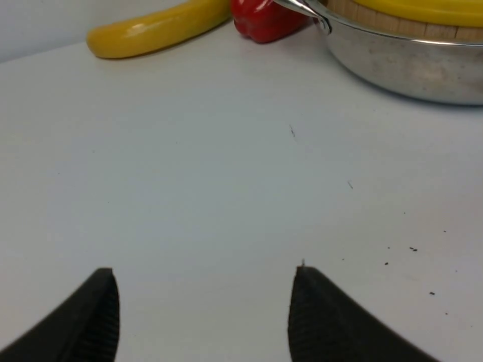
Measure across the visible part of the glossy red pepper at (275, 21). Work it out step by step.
Actual size ~ 7.5 cm
Edge pixels: (234, 21), (307, 21)
Apparent size = 307 - 234 = 73 px
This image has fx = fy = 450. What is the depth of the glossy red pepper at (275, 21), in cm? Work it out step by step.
Depth = focal length * actual size / apparent size = 450 * 7.5 / 73 = 46.2 cm
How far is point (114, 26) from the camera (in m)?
0.477
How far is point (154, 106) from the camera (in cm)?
42.3
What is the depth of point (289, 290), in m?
0.264
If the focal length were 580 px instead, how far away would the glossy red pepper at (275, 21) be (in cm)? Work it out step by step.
Depth = focal length * actual size / apparent size = 580 * 7.5 / 73 = 59.6 cm
